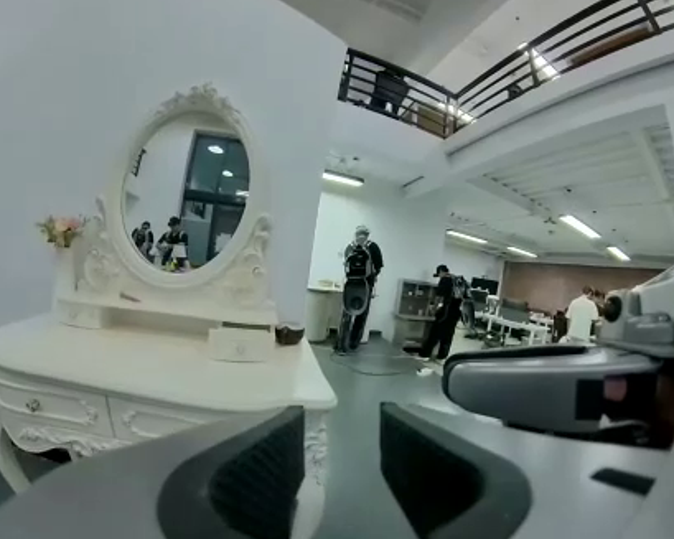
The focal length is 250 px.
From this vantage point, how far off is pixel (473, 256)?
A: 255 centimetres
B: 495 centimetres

B

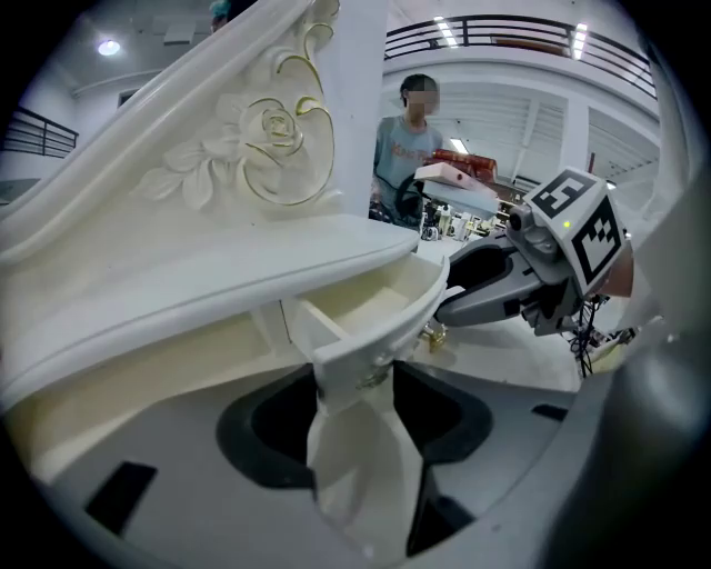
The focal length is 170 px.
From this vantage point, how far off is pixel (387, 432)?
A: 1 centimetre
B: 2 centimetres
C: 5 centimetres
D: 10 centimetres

D

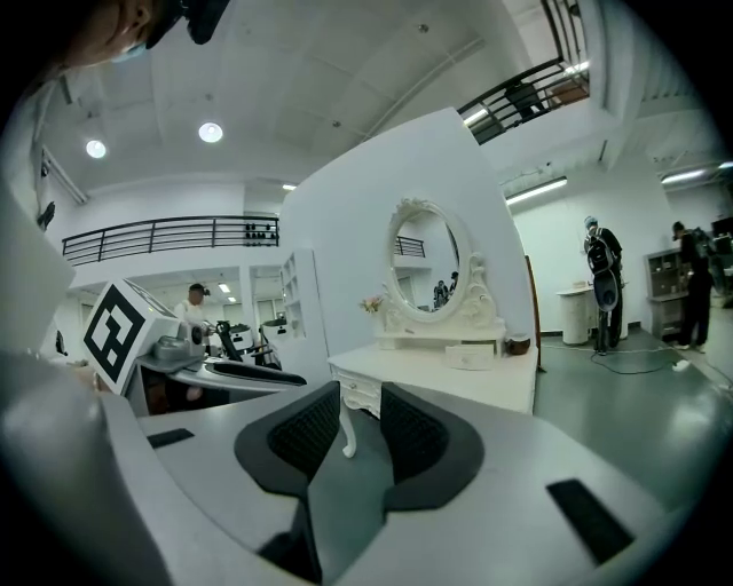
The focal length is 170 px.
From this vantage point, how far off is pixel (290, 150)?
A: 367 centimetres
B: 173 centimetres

A

